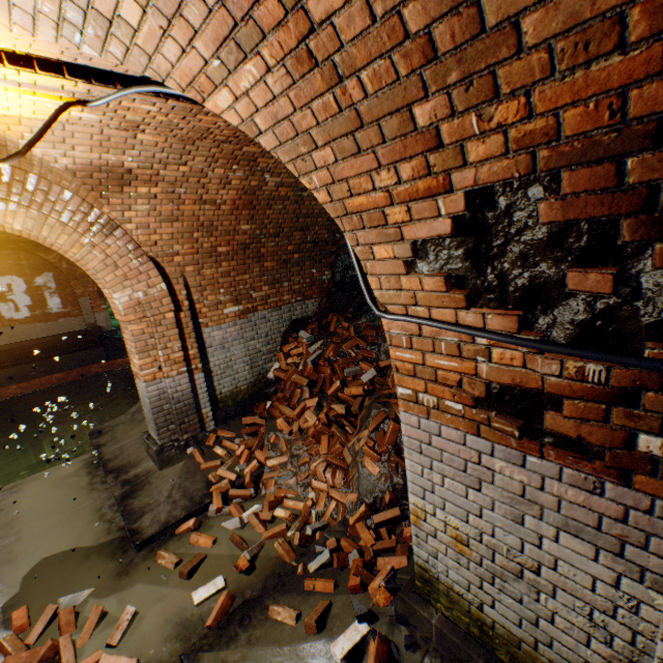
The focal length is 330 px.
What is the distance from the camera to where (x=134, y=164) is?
3.92 metres

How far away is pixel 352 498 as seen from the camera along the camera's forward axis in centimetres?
409

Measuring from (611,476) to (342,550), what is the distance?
3100 millimetres

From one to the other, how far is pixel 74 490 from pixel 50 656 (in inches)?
117

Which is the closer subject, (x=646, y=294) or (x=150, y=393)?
(x=646, y=294)

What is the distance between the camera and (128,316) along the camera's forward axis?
4953 millimetres

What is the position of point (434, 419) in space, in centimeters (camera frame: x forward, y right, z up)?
(204, 63, -54)

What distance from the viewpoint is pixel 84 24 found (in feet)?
5.33

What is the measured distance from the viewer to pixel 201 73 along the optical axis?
5.41ft

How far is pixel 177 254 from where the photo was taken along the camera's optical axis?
5.23 meters

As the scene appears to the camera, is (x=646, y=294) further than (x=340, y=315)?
No

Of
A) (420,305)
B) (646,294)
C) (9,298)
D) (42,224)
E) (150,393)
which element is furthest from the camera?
(9,298)

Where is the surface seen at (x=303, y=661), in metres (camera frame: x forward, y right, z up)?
(2.67, -0.23, -2.66)

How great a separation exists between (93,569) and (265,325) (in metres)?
4.31

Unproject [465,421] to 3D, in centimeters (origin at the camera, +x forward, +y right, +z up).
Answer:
(188, 76, -51)

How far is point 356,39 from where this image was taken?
1193mm

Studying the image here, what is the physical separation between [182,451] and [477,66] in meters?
6.01

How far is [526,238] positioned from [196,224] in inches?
195

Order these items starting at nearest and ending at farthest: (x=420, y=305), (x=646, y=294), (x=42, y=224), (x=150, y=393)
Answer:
(x=646, y=294)
(x=420, y=305)
(x=42, y=224)
(x=150, y=393)

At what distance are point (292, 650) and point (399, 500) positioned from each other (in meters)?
1.70

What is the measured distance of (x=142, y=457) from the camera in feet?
19.4

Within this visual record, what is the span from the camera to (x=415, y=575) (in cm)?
257
